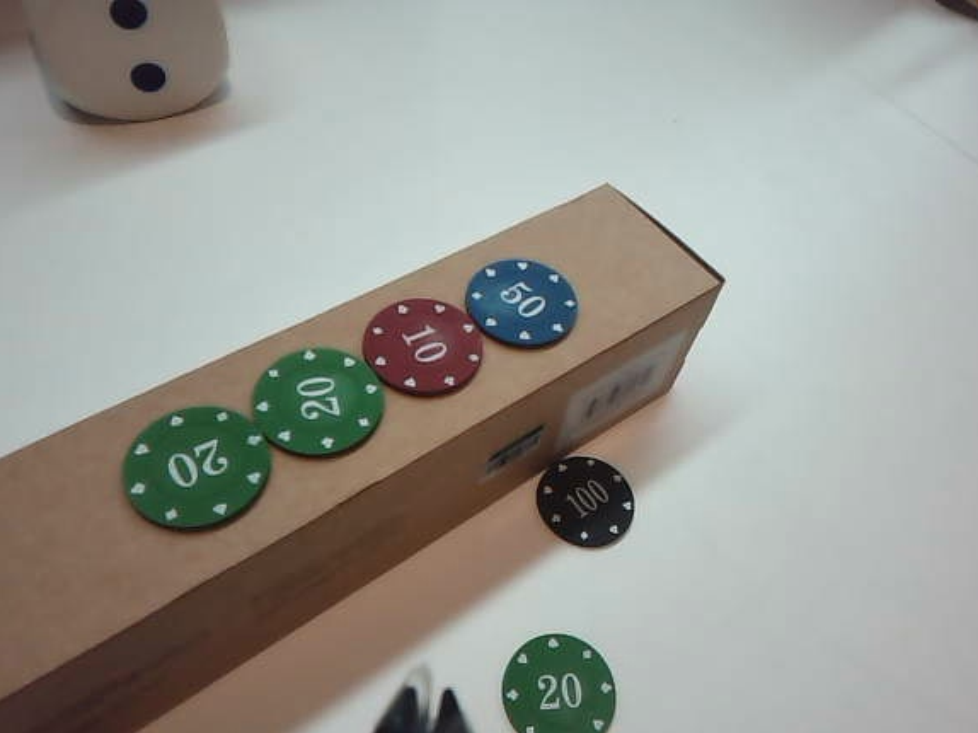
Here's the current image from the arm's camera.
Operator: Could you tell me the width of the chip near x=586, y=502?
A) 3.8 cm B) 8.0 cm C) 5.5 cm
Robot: A) 3.8 cm
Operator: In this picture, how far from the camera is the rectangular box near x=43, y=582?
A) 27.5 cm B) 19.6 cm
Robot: B) 19.6 cm
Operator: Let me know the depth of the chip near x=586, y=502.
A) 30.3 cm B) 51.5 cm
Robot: A) 30.3 cm
